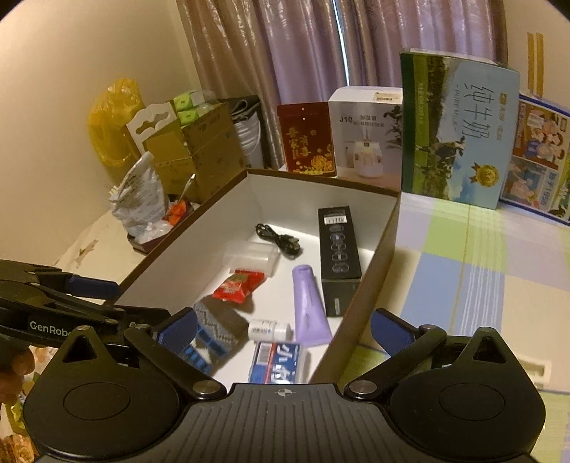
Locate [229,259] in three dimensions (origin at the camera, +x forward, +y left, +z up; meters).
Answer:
(0.411, 0.085, -0.019)

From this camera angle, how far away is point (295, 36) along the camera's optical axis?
109.5 cm

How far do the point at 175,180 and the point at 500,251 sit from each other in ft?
3.874

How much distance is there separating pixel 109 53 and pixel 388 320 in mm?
1811

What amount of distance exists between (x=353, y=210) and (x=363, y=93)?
0.240 metres

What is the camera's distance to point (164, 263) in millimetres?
325

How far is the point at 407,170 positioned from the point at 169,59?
1746 mm

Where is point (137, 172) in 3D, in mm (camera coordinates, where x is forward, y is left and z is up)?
(929, 594, 300)

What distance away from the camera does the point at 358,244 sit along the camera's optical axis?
1.301 ft

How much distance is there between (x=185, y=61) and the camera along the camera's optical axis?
144.0 cm

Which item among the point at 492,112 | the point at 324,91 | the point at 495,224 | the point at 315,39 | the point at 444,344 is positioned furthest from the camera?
the point at 324,91

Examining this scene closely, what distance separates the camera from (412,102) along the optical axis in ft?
1.144

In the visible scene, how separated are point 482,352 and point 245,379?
27.8cm

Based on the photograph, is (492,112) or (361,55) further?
(361,55)

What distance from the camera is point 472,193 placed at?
0.399 metres

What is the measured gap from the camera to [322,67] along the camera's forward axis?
117.0 centimetres

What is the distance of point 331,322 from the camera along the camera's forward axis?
32.4 centimetres

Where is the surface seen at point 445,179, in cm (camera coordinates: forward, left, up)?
(41.5, -29.5, 12.4)

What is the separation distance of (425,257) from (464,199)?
0.175 m

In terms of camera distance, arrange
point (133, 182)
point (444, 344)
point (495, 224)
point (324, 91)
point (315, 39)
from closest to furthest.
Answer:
point (444, 344) < point (495, 224) < point (133, 182) < point (315, 39) < point (324, 91)

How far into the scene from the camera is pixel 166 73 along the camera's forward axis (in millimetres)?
1375

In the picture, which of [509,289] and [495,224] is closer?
[509,289]
